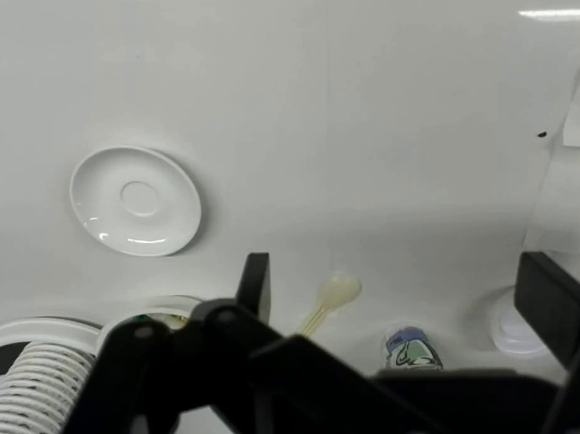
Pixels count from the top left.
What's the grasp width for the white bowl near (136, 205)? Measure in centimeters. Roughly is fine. Looks like 12 centimeters.
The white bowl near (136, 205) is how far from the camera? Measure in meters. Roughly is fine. 0.44 meters from the camera.
